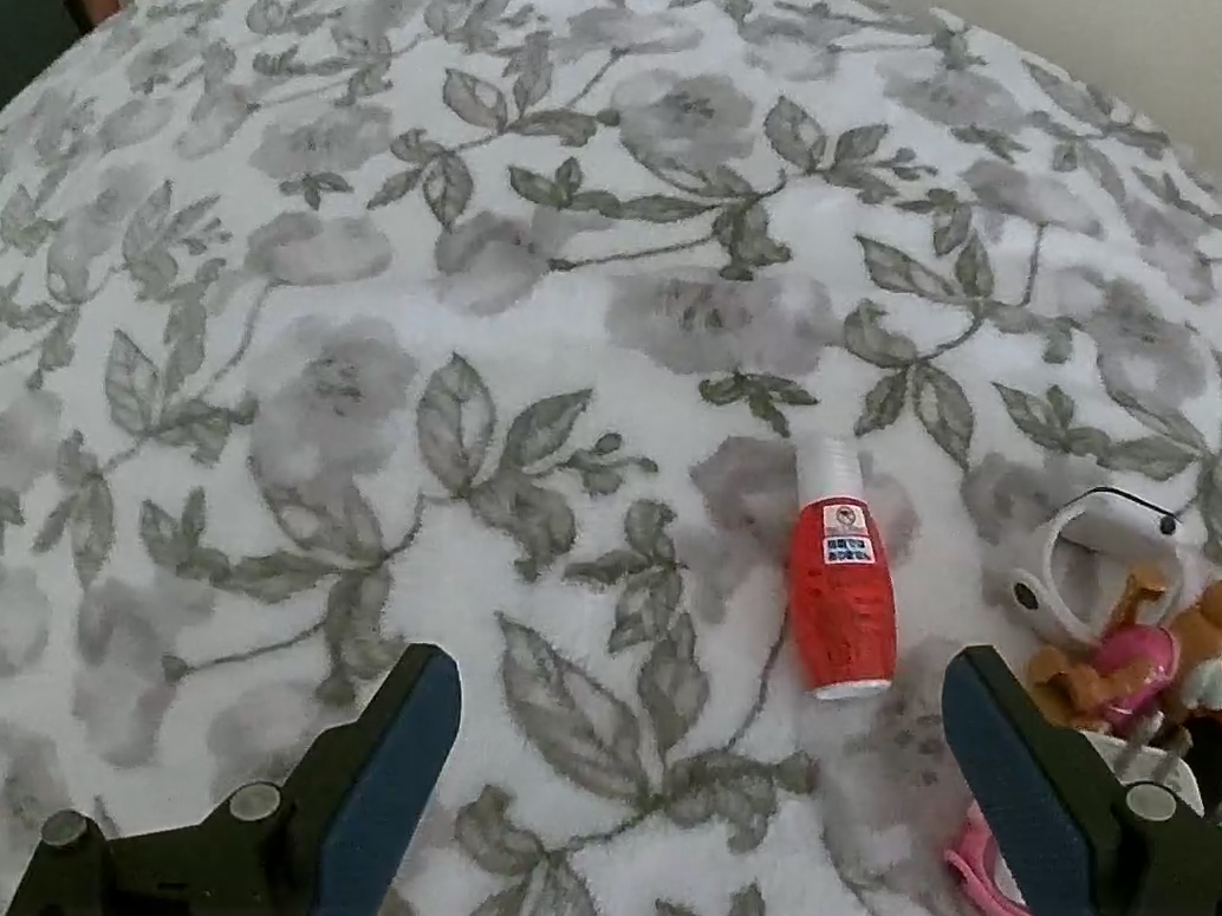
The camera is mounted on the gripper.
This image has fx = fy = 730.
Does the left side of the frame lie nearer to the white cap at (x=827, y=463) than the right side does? No.
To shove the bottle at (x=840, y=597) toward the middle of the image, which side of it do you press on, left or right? Right.
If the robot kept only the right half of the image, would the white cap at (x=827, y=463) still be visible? Yes.
